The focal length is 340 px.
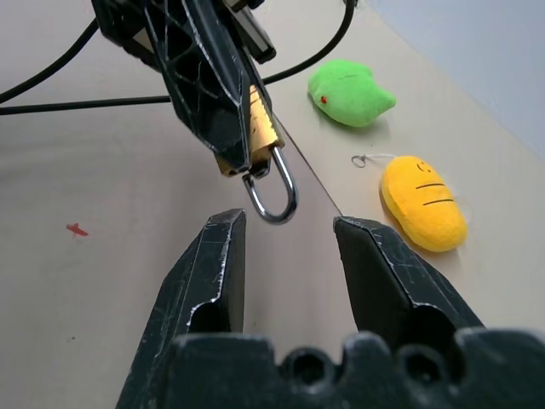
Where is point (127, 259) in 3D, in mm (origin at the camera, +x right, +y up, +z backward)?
(-87, -33, -207)

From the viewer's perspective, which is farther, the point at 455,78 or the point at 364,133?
the point at 455,78

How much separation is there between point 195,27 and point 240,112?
28mm

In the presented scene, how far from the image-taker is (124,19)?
0.361 feet

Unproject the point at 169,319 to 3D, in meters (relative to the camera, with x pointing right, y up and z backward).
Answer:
(-0.018, -0.021, -0.061)

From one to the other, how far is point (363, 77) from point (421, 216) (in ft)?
0.539

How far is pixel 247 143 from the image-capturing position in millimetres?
99

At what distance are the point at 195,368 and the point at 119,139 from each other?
0.786 ft

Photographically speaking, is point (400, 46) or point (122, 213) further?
point (400, 46)

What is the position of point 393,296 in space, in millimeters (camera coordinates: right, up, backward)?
(25, -18, -66)

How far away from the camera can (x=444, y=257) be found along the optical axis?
29.5cm

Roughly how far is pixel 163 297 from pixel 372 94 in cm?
33.8

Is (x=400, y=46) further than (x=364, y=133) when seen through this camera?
Yes

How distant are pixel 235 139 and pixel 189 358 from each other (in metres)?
0.062

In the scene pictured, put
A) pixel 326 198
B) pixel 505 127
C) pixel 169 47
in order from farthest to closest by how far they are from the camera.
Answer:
1. pixel 505 127
2. pixel 326 198
3. pixel 169 47

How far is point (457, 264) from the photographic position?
295 mm

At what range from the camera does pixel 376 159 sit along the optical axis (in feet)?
1.143

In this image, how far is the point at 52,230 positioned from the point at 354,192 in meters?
0.238

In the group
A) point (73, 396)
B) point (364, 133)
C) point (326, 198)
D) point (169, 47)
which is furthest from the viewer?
point (364, 133)

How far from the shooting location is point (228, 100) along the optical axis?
97 millimetres

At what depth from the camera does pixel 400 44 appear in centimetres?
56.6

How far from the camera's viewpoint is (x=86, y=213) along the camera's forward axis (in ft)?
0.711

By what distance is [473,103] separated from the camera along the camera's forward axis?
518 millimetres
